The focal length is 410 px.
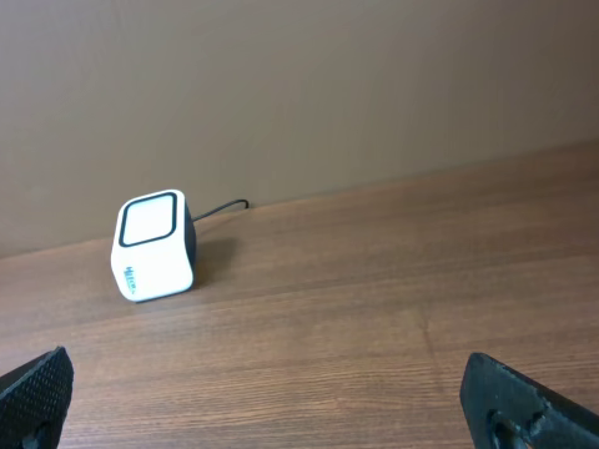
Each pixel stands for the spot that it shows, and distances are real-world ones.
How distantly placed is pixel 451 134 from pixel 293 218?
252 mm

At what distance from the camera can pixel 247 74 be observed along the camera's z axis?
545 mm

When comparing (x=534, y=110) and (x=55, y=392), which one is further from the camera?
(x=534, y=110)

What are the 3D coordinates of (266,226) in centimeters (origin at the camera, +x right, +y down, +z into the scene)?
(-4.8, 0.3, 56.8)

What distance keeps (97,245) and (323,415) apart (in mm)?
498

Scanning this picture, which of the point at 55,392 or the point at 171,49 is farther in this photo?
the point at 171,49

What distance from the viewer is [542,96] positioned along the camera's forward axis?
22.18 inches

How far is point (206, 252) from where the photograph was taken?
0.54 m

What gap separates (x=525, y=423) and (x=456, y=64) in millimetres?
551

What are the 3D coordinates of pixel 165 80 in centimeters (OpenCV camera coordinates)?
(-18.7, -20.0, 54.7)

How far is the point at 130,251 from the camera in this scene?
44.5 centimetres

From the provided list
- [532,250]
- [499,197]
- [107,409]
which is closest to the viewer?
[107,409]

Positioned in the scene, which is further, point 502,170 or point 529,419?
point 502,170

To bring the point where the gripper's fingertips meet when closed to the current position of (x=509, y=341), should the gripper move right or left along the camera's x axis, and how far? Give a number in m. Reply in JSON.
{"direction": "right", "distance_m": 0.166}

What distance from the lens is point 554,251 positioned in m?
0.40

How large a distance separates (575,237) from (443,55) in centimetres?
27.6

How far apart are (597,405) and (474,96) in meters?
0.42

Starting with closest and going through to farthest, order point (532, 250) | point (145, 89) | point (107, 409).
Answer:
point (107, 409) → point (532, 250) → point (145, 89)

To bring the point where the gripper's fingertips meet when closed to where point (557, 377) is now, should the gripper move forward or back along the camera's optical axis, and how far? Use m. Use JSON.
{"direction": "forward", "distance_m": 0.190}

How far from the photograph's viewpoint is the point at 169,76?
544mm

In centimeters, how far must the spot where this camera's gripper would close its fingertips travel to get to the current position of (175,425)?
25.7

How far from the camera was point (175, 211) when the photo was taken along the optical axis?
47.9 cm

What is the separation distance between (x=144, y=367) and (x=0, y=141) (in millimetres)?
466

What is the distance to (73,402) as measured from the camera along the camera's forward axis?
0.34m

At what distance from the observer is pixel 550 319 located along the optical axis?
0.33m

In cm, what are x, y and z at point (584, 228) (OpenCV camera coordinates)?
(28.0, 0.4, 42.0)

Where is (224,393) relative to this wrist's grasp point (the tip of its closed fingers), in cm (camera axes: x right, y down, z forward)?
(-5.3, 10.2, 22.8)
